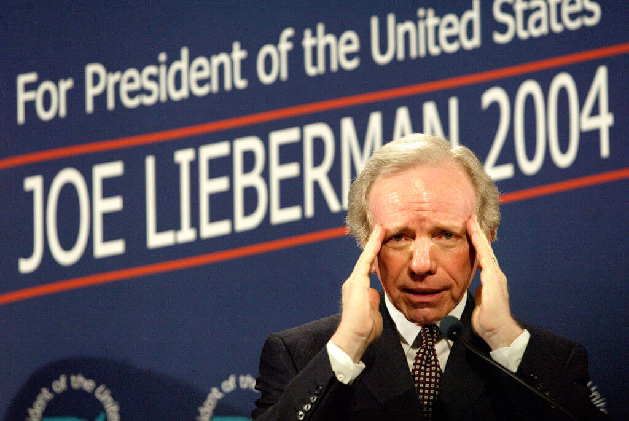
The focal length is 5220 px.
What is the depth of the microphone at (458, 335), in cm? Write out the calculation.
Edges: (447, 315), (574, 420)
Real size across the view ≈ 20.2 cm
Size in the image = √((574 - 447)² + (420 - 315)²) = 165 px
Distance from the camera = focal length · real size / size in the image = 5220 · 20.2 / 165 = 639.1 cm
